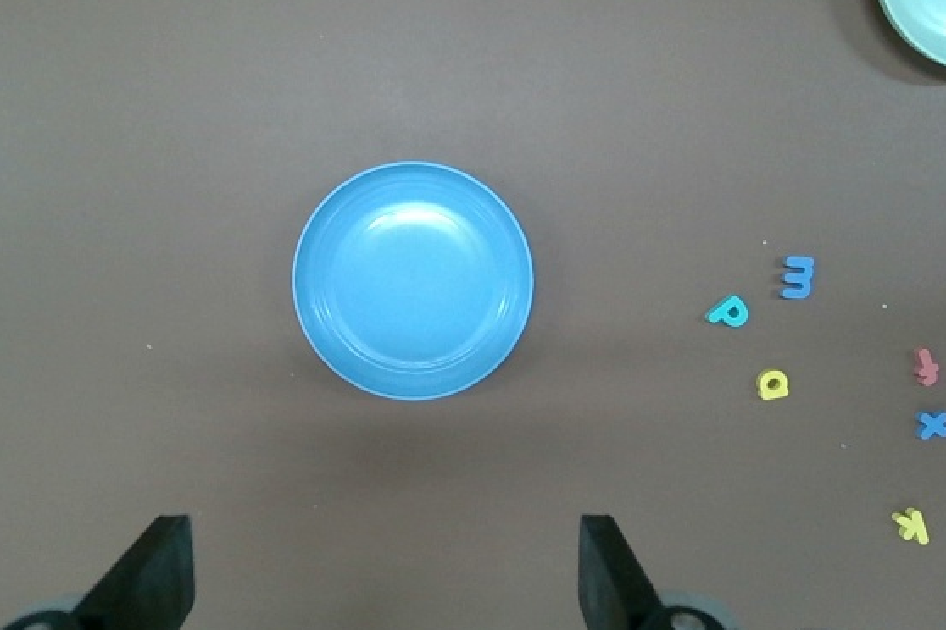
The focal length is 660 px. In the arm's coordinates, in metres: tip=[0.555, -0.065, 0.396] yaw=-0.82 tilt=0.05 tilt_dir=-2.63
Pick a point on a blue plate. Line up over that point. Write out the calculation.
Blue plate: pixel (414, 265)
Spot straight below the gripper: (422, 291)
Offset right in the image ≈ -0.006 m
Offset up in the image ≈ 0.022 m
Image right, in the arm's axes = (cos(yaw), sin(yaw)) = (cos(-0.82), sin(-0.82)) = (0.682, -0.731)
Image up, in the arm's axes = (-sin(yaw), cos(yaw)) = (0.731, 0.682)
Move = offset right × image right + offset up × image up = -0.006 × (0.682, -0.731) + 0.022 × (0.731, 0.682) = (0.012, 0.019) m
New position = tip + move = (0.555, -0.065) + (0.012, 0.019) = (0.567, -0.046) m
Distance to move = √(0.012² + 0.019²) = 0.022 m
Already lined up (within 0.02 m)? 0.022 ≥ 0.02, so no
